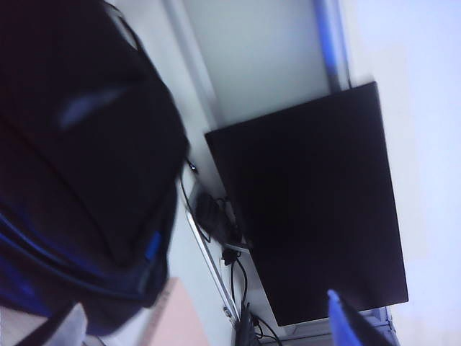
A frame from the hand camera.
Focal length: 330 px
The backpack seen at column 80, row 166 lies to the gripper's left.
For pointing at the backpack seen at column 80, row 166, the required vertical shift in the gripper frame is down.
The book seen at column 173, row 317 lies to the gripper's left.
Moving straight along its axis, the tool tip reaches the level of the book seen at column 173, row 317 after 24.3 cm.
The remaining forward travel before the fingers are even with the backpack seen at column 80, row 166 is 17.8 cm.
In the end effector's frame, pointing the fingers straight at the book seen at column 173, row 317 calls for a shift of 8.2 cm to the left and 32.4 cm down.
